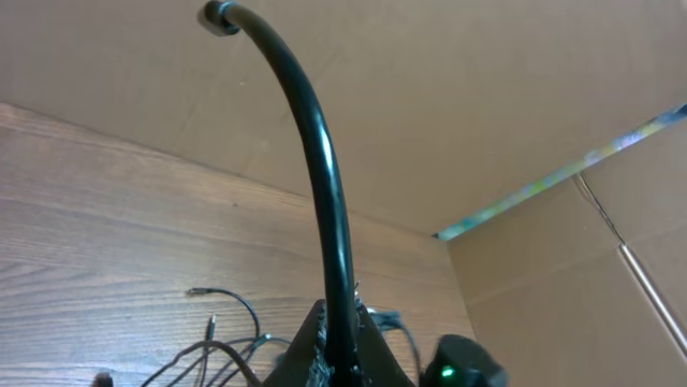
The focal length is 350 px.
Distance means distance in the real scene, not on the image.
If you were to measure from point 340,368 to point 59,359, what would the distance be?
525 millimetres

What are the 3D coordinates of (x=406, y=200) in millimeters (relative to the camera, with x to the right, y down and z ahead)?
(168, 18, 955)

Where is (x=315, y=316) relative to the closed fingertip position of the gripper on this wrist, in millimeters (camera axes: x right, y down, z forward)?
(-6, -6, -16)

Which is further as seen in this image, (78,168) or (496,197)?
(496,197)

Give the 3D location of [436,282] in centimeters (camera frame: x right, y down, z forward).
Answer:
(27.3, 26.2, 103.7)

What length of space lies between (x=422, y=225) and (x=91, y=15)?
3.004 feet

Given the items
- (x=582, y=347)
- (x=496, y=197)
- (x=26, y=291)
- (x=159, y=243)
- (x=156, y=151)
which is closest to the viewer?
(x=26, y=291)

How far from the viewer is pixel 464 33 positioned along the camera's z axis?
0.569 meters

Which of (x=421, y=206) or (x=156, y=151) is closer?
(x=156, y=151)

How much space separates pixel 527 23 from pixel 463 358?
1.741 ft

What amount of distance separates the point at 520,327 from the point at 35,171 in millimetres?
1112

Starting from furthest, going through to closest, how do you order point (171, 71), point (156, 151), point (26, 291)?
point (156, 151) > point (171, 71) > point (26, 291)

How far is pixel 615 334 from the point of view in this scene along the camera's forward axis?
782mm

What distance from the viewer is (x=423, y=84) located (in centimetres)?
64.0

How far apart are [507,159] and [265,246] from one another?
24.37 inches

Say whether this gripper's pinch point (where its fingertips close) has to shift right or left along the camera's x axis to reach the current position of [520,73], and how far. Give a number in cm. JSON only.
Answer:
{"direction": "right", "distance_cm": 33.1}

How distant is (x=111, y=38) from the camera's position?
0.488 metres

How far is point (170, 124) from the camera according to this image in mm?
623

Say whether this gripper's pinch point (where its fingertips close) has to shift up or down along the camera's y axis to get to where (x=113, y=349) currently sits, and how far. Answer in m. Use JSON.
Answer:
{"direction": "down", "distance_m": 0.177}

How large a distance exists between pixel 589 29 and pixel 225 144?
0.688m

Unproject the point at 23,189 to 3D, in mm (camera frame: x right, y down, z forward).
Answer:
(-460, -6, 494)

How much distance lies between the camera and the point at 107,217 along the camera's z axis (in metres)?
0.548

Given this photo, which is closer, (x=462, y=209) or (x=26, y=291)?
(x=26, y=291)

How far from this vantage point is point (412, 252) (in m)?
1.039

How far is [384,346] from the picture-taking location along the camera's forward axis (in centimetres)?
6.7

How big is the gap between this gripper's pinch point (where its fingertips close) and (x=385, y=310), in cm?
78.6

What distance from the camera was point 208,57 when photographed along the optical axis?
0.535 metres
